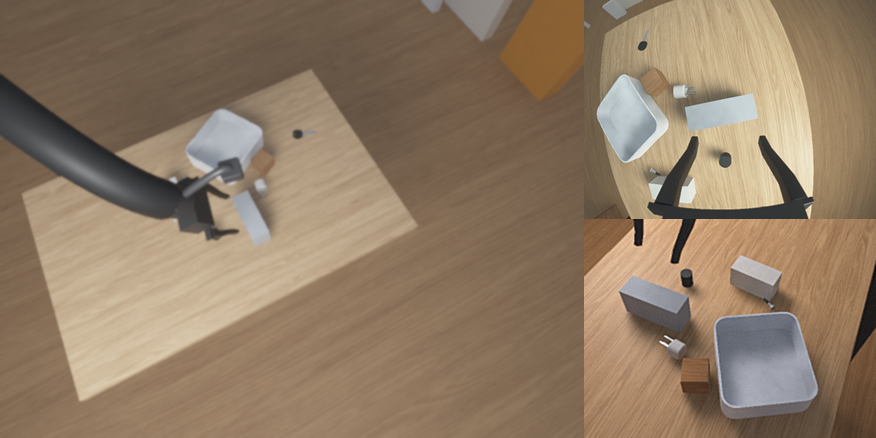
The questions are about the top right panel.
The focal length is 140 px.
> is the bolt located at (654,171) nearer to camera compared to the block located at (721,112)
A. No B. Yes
A
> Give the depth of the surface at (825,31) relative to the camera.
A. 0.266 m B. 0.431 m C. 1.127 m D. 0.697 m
C
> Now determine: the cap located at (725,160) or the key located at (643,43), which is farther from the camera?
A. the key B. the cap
A
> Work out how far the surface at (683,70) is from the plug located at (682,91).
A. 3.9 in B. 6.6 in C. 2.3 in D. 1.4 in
C
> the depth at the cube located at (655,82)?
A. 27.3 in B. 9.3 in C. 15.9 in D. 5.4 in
B
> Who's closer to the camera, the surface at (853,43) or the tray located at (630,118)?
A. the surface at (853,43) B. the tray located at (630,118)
B
